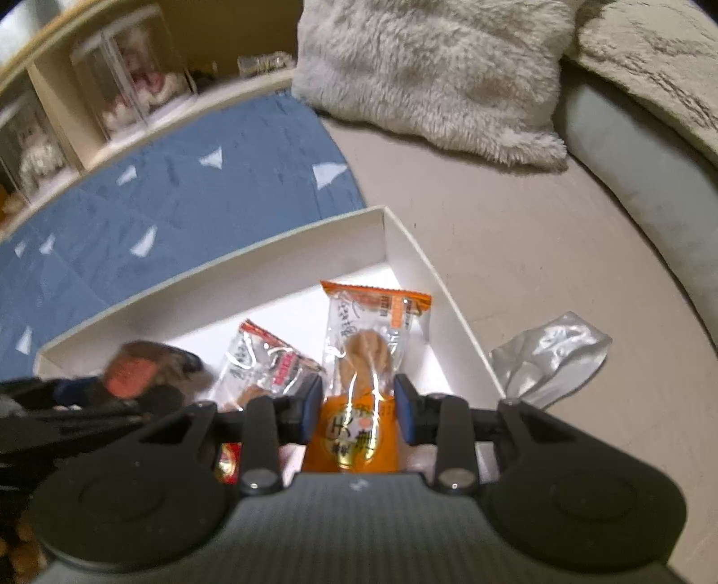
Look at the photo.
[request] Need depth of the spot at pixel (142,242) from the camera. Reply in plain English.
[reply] The camera is 11 in from the spot at pixel (142,242).
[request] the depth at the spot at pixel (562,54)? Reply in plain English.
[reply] About 9 in from the camera.
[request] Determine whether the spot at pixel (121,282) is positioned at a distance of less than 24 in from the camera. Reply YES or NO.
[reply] YES
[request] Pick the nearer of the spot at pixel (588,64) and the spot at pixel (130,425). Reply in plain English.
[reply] The closer one is the spot at pixel (130,425).
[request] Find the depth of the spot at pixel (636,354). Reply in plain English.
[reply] Depth: 8 in.
